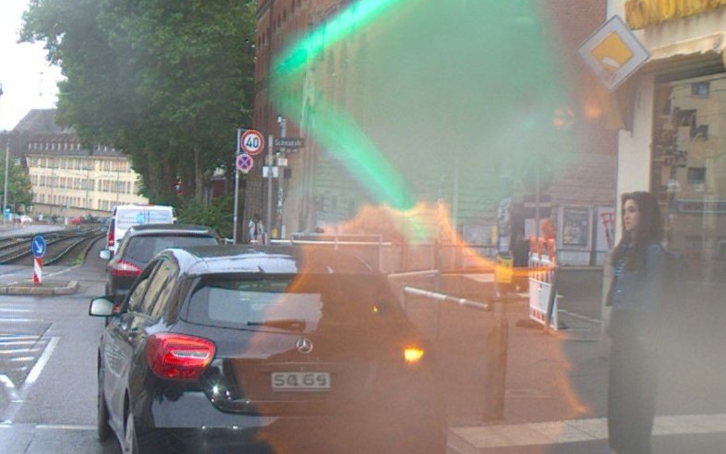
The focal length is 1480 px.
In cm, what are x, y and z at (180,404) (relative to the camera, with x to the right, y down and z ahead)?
(-92, 85, 743)

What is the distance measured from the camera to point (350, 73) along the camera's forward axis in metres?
42.2

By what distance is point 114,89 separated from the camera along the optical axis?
7615 cm

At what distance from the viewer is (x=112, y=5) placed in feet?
197

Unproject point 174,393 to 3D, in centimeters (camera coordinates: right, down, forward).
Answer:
(-95, 80, 744)

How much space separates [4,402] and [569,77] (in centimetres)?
2776

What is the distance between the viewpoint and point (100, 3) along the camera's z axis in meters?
61.9

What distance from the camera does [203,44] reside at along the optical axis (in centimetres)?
6006

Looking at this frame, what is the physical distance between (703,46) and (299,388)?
7.21m

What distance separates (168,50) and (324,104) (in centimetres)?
1318

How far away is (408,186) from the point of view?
37973 mm

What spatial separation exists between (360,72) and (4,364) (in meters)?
26.0

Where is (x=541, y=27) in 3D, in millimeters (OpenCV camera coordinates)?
(4595, -4909, 38446)

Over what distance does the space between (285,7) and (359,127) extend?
1338 inches

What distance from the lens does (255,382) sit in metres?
7.46

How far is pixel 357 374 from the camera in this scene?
298 inches

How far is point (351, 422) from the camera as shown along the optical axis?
7550mm
